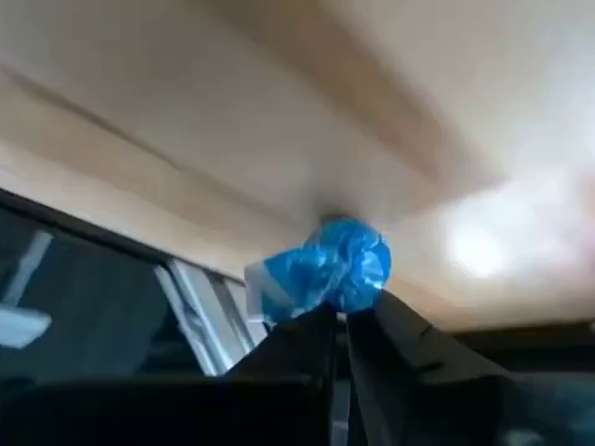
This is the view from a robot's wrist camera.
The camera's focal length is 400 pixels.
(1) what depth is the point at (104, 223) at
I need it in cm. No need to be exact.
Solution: around 11 centimeters
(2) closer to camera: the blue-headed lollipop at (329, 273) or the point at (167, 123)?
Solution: the point at (167, 123)
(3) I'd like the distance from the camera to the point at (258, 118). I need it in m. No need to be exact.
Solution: around 0.06 meters
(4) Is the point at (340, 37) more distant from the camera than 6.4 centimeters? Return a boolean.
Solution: false
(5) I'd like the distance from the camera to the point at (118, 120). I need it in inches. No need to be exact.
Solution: around 3 inches
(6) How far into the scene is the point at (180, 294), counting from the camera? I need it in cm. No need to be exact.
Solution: around 13 centimeters
